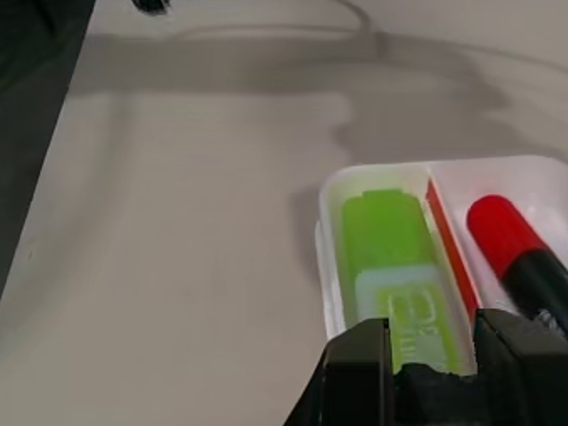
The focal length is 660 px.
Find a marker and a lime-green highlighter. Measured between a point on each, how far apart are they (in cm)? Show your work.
Marker: pixel (528, 269), depth ≈ 18.7 cm
Lime-green highlighter: pixel (391, 272), depth ≈ 17.8 cm
Gap across the image ≈ 3.9 cm
Depth gap = 18.7 - 17.8 = 0.9 cm
Distance = sqrt(gap across the image^2 + depth gap^2) = sqrt(3.9^2 + 0.9^2) = 4.0 cm
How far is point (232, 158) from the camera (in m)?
0.26
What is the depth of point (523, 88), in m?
0.31
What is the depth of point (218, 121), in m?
0.28
